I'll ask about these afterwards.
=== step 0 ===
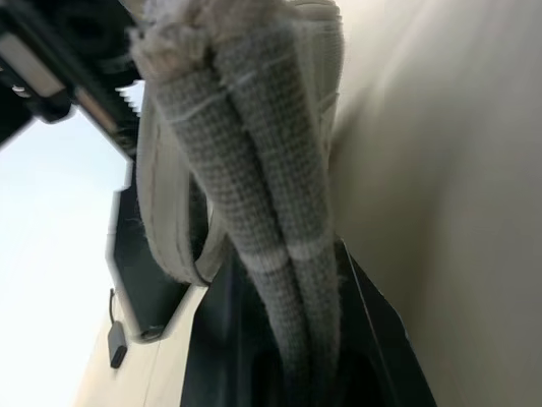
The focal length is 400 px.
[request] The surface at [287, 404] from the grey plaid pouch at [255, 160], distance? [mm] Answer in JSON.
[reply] {"result_mm": 37}
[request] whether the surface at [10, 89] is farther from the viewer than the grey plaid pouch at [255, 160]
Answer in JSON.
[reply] {"result": true}
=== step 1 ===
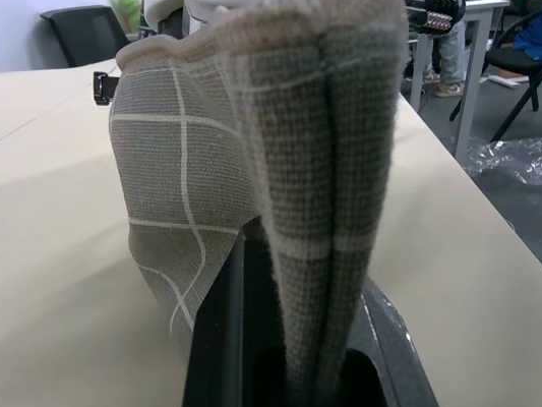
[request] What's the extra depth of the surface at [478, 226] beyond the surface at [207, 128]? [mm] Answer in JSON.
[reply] {"result_mm": 110}
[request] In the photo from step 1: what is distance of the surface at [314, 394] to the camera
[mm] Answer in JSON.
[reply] {"result_mm": 62}
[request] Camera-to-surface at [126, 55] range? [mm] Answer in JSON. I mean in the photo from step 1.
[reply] {"result_mm": 110}
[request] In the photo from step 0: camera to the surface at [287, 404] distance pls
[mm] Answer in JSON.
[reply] {"result_mm": 61}
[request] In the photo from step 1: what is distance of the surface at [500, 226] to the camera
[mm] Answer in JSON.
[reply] {"result_mm": 214}
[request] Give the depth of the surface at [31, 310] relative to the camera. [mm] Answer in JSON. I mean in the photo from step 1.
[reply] {"result_mm": 173}
